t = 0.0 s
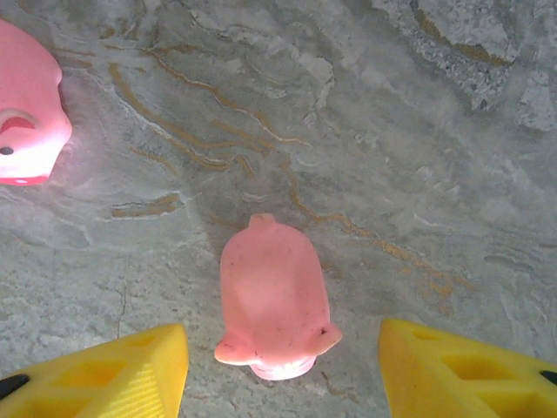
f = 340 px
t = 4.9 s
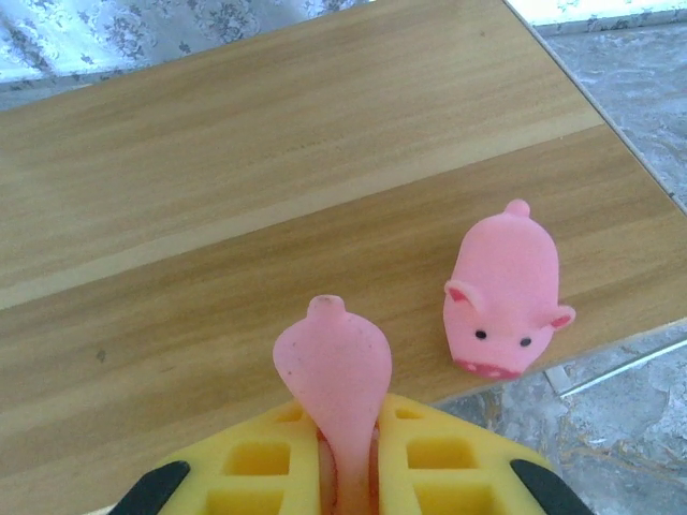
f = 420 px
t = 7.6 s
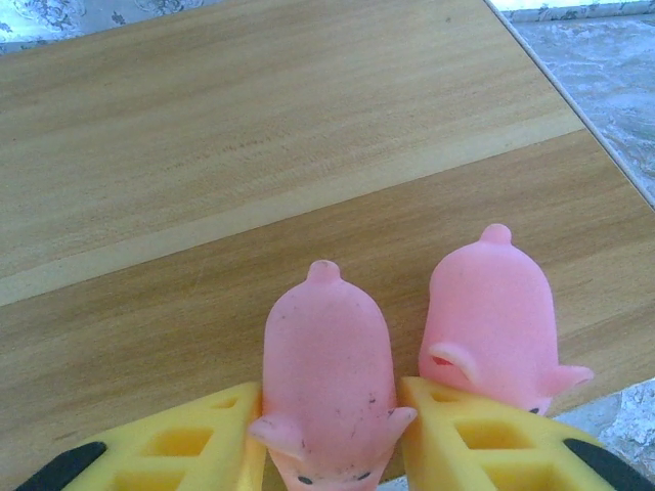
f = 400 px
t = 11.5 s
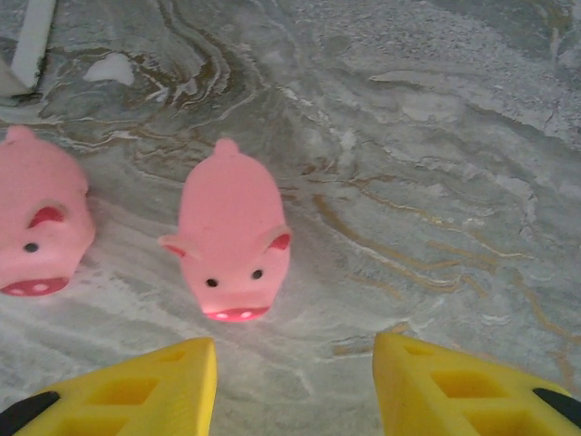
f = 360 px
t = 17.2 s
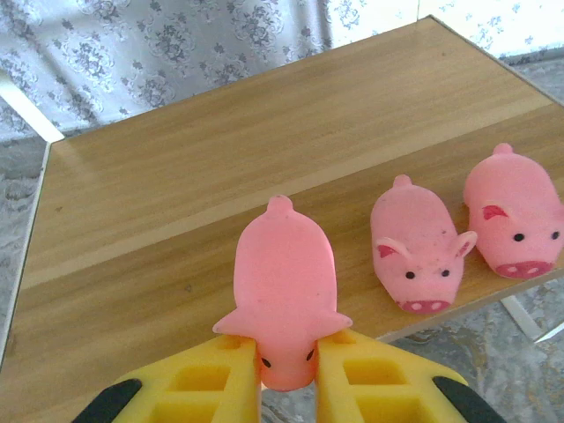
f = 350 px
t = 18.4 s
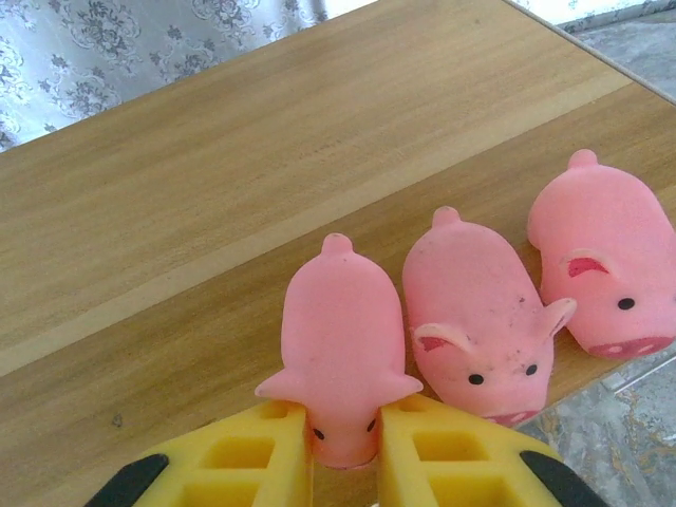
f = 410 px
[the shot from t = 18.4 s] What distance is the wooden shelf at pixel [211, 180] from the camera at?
Approx. 158 millimeters.
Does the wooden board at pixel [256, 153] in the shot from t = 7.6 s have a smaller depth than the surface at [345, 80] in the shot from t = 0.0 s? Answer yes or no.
No.
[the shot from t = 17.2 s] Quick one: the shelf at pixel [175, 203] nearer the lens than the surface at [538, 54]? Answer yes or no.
Yes.
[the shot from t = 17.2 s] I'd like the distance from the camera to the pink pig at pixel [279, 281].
Approx. 86 millimeters.
